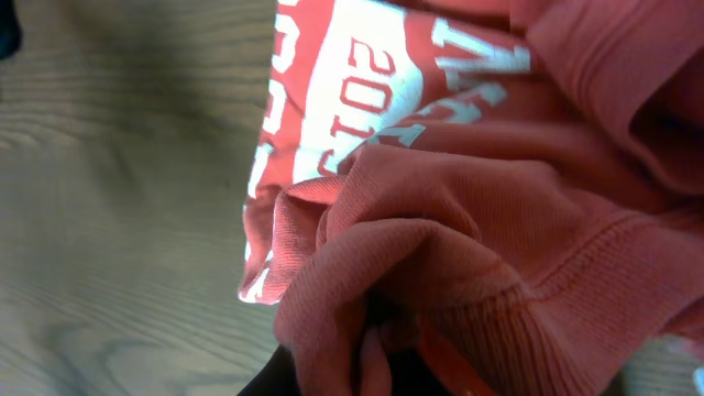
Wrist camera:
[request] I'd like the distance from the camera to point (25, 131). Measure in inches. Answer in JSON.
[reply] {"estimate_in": 14.8}
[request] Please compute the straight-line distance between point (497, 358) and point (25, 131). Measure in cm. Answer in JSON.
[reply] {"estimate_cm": 49.1}
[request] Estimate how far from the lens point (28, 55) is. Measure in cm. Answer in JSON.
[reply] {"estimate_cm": 36.1}
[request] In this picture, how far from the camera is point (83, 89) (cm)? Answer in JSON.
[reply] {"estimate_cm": 32.8}
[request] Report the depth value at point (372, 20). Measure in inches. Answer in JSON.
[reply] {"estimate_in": 7.6}
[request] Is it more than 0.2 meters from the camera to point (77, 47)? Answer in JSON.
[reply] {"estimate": true}
